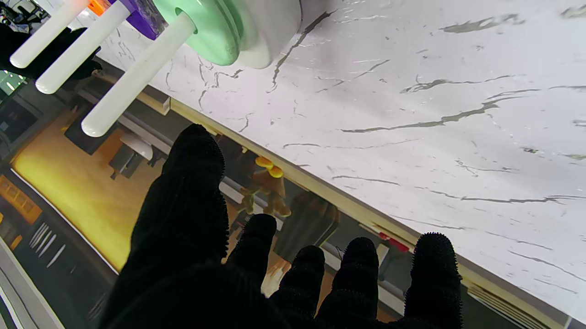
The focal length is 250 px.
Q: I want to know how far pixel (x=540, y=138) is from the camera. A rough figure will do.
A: 0.12 meters
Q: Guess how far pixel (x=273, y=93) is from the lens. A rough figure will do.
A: 0.25 meters
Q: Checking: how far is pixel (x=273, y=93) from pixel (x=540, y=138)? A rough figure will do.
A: 0.20 meters
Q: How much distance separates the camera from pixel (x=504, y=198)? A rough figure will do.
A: 0.17 meters
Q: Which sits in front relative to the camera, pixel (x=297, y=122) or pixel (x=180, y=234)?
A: pixel (x=180, y=234)
